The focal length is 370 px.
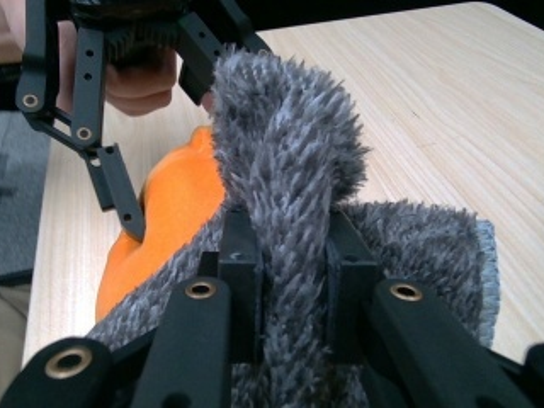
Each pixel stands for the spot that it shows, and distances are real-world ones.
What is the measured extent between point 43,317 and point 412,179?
0.284 m

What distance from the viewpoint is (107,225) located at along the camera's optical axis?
26.5 centimetres

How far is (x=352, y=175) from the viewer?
9.0cm

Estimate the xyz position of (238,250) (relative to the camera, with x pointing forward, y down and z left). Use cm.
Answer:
(7.6, 1.0, 0.7)

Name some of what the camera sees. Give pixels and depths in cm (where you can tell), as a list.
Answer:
- plush [169, 208]
- cloth [284, 145]: 8.0 cm

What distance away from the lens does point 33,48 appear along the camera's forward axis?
0.419ft

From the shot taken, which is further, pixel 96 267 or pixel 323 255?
pixel 96 267

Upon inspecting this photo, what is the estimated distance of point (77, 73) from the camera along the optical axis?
12.9cm

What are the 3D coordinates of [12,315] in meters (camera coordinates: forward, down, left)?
(0.294, 0.094, 0.219)

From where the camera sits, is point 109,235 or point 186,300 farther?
point 109,235

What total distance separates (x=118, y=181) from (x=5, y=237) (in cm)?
120.3

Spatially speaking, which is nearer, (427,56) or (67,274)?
(67,274)

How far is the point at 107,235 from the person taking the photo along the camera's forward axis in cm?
25.9

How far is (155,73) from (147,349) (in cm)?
16.0

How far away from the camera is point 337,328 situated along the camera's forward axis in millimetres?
76

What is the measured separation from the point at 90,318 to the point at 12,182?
50.35 inches

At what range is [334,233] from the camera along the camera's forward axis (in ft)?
0.276

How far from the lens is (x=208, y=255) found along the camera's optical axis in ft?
0.283
